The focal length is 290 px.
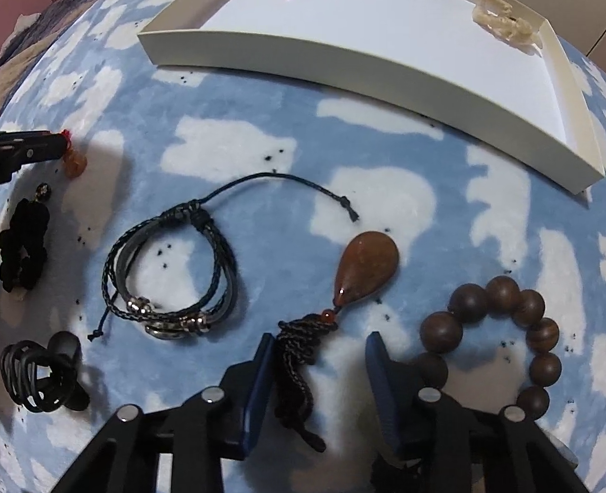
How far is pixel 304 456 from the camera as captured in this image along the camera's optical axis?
10.7cm

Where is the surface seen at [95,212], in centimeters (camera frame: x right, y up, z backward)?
(-12.5, 2.2, -14.3)

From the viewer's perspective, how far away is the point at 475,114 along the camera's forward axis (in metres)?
0.131

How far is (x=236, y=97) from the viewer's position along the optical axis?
15.9 cm

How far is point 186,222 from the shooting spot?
138mm

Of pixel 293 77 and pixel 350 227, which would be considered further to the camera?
pixel 293 77

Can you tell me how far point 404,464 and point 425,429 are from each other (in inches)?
2.59

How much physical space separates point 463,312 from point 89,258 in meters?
0.196

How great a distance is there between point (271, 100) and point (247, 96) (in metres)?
0.016

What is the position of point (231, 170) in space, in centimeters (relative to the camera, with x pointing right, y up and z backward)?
(-3.7, 3.9, -14.5)

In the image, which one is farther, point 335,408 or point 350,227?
point 350,227

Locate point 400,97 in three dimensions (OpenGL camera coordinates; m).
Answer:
(0.054, 0.086, -0.145)

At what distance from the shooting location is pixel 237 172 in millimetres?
144

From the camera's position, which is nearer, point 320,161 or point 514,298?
point 514,298

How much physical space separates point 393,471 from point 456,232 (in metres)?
0.119

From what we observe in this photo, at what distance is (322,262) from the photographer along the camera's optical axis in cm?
13.2

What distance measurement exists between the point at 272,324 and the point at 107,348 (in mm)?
92

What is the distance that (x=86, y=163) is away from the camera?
15.3 cm

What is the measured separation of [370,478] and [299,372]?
6.5 centimetres

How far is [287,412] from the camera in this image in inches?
4.25

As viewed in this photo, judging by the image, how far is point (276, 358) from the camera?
114 millimetres
